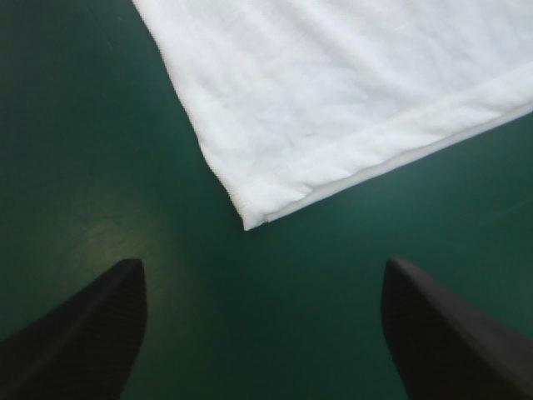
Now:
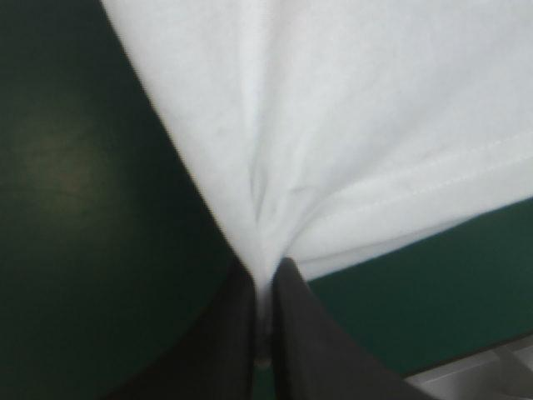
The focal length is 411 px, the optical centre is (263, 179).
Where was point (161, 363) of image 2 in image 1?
on the gripper
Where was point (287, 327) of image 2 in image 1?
on the gripper
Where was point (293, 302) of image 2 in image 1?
on the gripper
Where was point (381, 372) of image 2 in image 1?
on the gripper
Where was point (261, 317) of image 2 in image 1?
on the gripper
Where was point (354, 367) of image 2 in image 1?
on the gripper
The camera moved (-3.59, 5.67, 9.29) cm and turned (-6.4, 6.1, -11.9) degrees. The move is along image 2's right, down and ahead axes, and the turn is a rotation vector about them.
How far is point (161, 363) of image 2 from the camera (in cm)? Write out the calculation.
Same point in image 1: it moves with the camera, so can't triangulate
Estimated depth ≈ 6.8 cm
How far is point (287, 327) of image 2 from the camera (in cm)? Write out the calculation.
Same point in image 1: it moves with the camera, so can't triangulate
Estimated depth ≈ 8.1 cm
